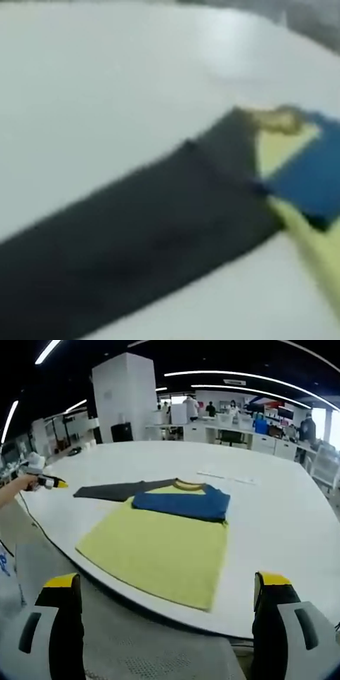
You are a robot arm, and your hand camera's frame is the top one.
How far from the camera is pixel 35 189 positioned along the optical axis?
0.987ft

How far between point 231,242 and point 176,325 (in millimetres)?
98

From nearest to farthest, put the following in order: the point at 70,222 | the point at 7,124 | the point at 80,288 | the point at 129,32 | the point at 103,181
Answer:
the point at 80,288 → the point at 70,222 → the point at 103,181 → the point at 7,124 → the point at 129,32

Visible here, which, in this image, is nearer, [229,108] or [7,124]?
[7,124]

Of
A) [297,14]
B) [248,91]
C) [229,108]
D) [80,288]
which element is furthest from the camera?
[297,14]

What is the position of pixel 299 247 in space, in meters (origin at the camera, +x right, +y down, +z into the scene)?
(0.124, 0.067, 0.326)

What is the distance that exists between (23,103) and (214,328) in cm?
33.7

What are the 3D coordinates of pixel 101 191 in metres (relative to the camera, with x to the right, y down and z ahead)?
(-0.060, 0.019, 0.318)

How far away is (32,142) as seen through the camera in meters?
0.356

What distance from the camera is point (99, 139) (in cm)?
38.7

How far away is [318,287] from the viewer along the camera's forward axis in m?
0.292

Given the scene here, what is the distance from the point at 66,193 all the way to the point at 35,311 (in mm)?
120

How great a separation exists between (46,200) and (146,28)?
2.081ft

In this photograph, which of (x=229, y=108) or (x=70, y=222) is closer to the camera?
(x=70, y=222)

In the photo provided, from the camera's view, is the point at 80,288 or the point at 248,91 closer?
the point at 80,288

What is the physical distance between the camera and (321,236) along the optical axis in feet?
1.104

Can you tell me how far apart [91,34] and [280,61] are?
452mm

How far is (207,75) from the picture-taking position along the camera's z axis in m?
0.631

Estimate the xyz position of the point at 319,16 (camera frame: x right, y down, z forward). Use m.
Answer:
(1.690, -1.556, 3.433)

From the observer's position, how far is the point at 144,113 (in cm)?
45.8

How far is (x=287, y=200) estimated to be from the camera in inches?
14.48

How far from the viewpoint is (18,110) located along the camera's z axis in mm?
403

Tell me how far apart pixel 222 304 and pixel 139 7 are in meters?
0.950
